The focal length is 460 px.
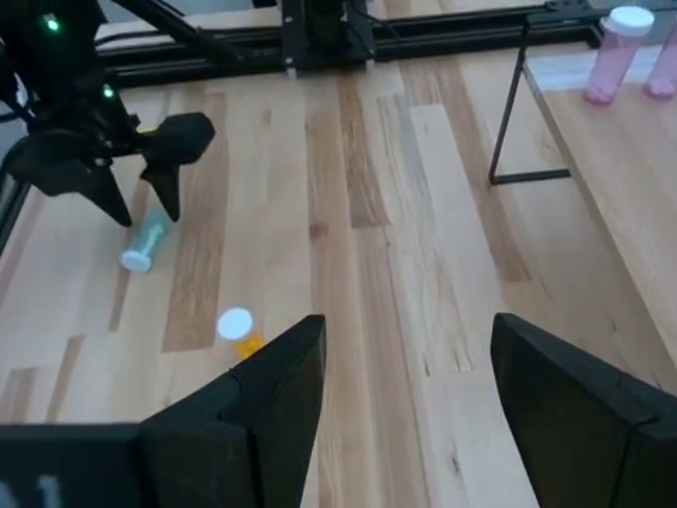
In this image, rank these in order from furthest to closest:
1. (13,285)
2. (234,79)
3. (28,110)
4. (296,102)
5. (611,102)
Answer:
(234,79)
(296,102)
(13,285)
(28,110)
(611,102)

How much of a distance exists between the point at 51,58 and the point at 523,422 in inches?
16.34

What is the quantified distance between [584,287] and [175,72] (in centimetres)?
57.8

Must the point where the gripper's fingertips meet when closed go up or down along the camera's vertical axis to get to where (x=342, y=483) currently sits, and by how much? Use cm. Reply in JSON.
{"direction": "down", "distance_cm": 14.9}

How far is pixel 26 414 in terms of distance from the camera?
0.390m

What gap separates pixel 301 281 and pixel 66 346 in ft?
0.708

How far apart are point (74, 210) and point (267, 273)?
0.242 m

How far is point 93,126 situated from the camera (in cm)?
38.9

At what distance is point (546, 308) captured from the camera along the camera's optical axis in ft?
1.300

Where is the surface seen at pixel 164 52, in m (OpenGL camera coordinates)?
(-0.244, 0.283, -0.660)

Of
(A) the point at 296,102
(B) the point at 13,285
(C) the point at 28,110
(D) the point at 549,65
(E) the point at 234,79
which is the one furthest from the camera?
(E) the point at 234,79

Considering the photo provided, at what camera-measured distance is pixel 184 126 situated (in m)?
0.413

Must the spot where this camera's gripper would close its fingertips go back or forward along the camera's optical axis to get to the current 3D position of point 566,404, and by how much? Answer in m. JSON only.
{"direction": "back", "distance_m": 0.038}

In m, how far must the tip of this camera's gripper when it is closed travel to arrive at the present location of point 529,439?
0.035

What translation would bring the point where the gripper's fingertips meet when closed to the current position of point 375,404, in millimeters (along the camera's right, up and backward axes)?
(13, -101, -256)

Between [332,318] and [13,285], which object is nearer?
[332,318]

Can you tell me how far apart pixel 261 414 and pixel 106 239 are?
1.606 ft

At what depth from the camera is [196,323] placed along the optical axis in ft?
1.392

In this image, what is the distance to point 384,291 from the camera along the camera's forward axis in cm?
42.4

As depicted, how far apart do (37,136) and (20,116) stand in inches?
0.94

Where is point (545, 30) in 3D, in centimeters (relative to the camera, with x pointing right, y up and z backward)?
(29.0, 31.3, -62.0)

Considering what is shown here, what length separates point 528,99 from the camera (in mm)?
563

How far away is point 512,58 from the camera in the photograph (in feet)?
2.017

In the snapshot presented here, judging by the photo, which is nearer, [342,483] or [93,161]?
[342,483]

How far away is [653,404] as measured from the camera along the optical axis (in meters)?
0.060

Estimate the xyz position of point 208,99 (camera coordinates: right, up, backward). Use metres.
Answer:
(-0.172, 0.205, -0.620)

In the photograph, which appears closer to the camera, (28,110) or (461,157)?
(28,110)
